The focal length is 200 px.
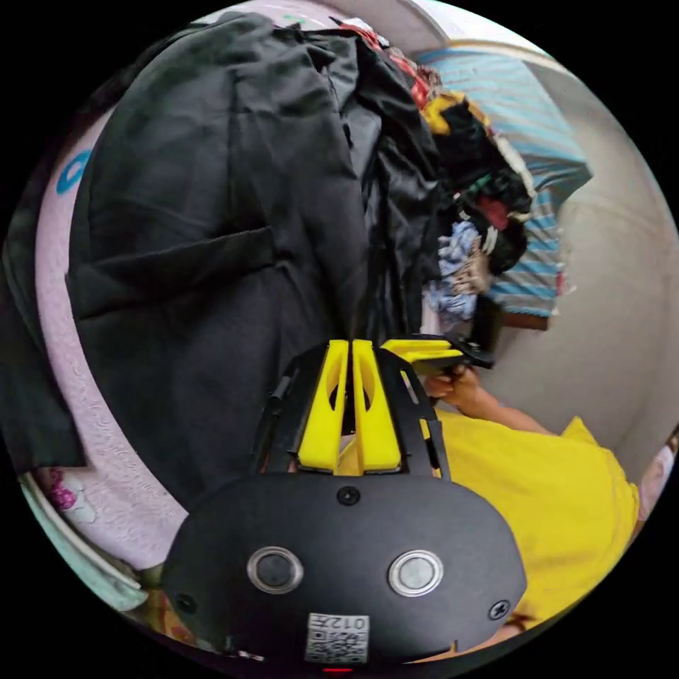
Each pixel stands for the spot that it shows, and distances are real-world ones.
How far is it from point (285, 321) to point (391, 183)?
0.318 metres

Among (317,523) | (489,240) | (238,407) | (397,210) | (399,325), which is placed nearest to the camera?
(317,523)

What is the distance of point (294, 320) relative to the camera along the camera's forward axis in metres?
0.194

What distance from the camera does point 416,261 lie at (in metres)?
0.373

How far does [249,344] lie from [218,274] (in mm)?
63

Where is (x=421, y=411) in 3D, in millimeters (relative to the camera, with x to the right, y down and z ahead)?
(33, 28, 77)

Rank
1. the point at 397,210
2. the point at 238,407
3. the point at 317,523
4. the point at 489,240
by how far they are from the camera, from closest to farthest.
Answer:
the point at 317,523 → the point at 238,407 → the point at 397,210 → the point at 489,240

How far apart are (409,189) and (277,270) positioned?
0.312 meters

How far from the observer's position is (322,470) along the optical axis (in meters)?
0.060

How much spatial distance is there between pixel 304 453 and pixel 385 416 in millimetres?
35

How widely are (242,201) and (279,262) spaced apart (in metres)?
0.067

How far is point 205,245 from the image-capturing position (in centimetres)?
11.3

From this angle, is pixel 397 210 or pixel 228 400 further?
pixel 397 210

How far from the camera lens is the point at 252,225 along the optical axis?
14.3cm

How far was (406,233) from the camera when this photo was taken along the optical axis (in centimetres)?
33.2

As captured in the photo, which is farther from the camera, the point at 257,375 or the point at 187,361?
the point at 257,375

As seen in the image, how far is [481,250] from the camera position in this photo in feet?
1.804

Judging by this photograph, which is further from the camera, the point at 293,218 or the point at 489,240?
the point at 489,240

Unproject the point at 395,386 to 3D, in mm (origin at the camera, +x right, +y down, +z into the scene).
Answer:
(24, 19, 89)

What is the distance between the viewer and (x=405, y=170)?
27.8cm

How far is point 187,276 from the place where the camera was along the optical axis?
0.366 feet

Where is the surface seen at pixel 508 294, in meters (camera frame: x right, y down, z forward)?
(1.065, -0.321, 0.977)

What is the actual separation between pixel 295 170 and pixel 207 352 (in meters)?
0.183
